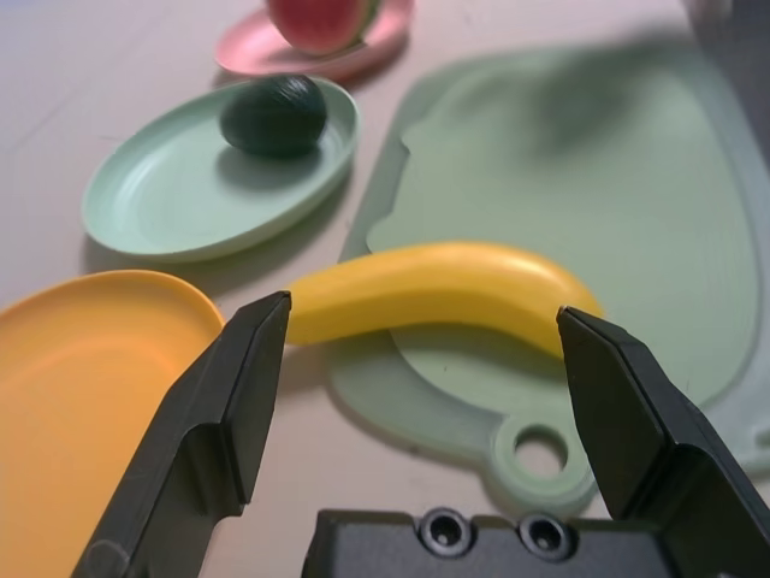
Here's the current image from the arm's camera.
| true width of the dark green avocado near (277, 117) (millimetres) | 69 |
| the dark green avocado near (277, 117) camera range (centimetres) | 29.9 |
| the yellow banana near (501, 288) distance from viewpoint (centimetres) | 18.3 |
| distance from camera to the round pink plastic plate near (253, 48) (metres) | 0.467 |
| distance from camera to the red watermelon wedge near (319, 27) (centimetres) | 39.3 |
